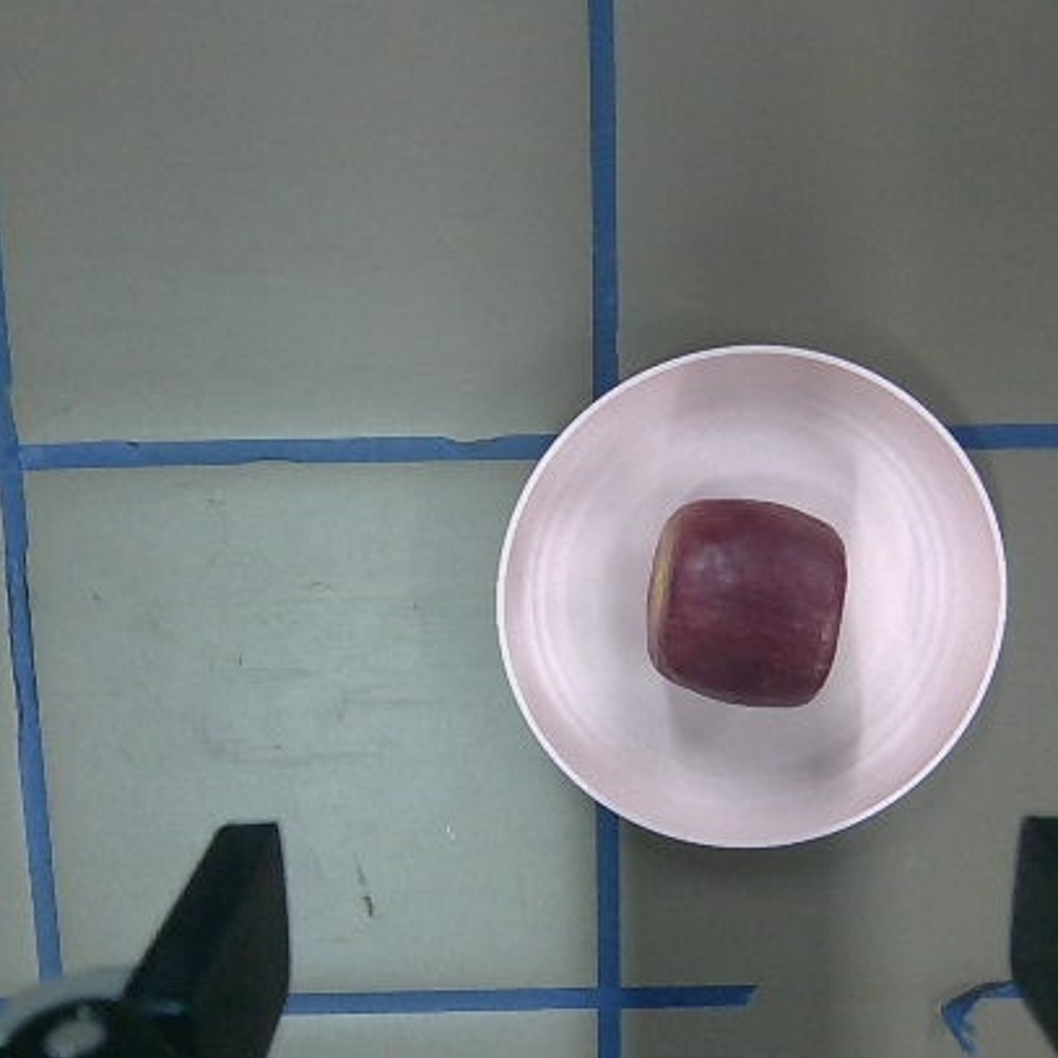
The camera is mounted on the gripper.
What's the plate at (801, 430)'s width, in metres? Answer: About 0.196 m across.
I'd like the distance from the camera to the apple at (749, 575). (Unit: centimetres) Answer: 41.5 cm from the camera.
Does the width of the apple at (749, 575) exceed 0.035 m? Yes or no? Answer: Yes.
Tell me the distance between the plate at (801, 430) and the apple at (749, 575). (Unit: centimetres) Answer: It's about 9.0 cm.
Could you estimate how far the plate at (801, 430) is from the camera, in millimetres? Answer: It's about 479 mm away.
